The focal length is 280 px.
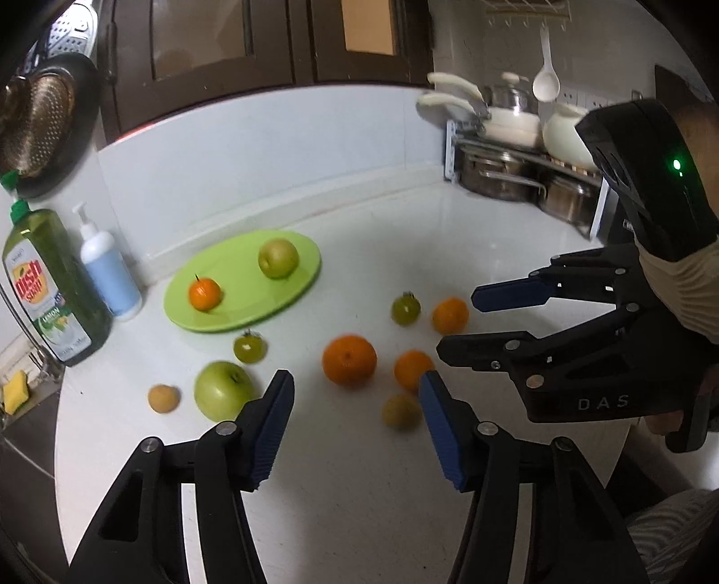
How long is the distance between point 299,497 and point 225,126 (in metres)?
0.478

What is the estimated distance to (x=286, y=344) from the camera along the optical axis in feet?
0.856

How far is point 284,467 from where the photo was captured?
16.8 centimetres

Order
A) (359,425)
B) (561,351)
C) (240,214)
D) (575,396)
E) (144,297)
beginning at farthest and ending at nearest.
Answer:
(240,214) → (144,297) → (359,425) → (561,351) → (575,396)

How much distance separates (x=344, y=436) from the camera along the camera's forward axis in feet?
0.610

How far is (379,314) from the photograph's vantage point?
0.285 m

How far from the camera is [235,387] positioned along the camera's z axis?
0.181 metres

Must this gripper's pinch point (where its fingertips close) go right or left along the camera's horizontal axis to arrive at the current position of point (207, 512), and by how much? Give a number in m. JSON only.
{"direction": "left", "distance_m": 0.033}

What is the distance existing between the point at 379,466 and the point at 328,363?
3.37 inches

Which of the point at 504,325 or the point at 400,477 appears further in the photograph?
the point at 504,325

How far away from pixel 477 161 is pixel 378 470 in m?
0.603

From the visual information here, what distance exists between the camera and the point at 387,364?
23.5cm

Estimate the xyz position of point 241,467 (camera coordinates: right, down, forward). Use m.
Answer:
(-0.032, 0.045, 0.062)

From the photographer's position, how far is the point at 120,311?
0.290 m

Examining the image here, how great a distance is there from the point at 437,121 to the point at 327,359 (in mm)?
642

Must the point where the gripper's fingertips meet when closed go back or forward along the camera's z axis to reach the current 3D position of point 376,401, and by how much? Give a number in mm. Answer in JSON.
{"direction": "forward", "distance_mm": 78}

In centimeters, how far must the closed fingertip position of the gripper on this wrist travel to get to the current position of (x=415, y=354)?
8.9

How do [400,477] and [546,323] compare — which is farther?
[546,323]

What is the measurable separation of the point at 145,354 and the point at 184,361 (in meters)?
0.070

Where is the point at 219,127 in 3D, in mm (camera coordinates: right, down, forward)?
(-212, -276, 327)

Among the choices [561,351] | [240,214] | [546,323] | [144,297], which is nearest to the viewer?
[561,351]

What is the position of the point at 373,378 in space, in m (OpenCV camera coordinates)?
(0.015, 0.061, 0.226)

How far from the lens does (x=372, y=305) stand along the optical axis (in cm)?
29.6

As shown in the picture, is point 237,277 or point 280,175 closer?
point 237,277

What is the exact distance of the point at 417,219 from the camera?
463 mm

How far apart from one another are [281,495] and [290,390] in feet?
0.345

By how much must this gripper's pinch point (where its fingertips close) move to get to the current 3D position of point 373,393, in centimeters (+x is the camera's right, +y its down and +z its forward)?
(1.4, 3.7, 8.3)
